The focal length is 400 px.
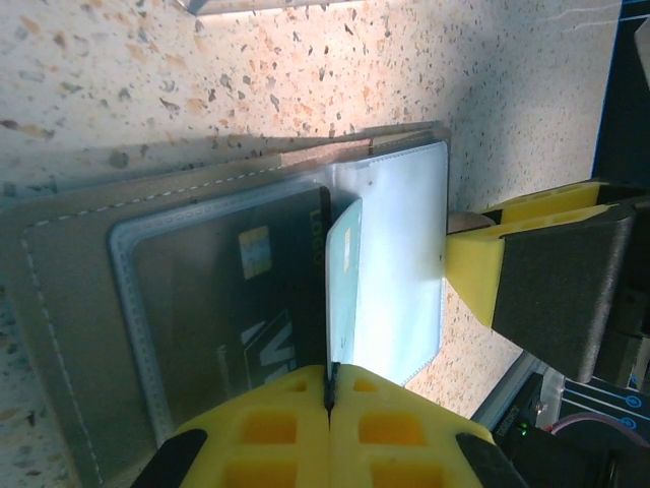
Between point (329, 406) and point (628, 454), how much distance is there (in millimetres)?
343

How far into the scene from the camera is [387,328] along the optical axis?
0.485 feet

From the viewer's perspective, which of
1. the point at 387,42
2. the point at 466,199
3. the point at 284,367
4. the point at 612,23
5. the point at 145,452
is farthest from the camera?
the point at 612,23

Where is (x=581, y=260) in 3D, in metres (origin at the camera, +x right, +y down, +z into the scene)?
(0.082, 0.006, 0.126)

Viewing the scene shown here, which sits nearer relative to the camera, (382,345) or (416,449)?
(416,449)

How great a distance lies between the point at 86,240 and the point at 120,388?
0.032m

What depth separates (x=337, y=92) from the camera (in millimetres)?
118

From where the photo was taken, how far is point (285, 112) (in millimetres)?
105

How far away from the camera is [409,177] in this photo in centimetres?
14.1

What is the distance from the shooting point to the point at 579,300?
0.129m

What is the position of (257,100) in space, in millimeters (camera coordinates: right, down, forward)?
(-17, -35, 97)

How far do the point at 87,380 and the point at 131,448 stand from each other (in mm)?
20

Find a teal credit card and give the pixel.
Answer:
(344, 280)

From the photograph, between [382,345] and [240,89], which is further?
[382,345]

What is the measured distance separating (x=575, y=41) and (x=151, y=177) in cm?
36.4

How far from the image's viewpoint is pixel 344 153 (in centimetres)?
12.4

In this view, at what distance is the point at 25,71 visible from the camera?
0.207 feet

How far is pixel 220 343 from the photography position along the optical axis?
0.310ft
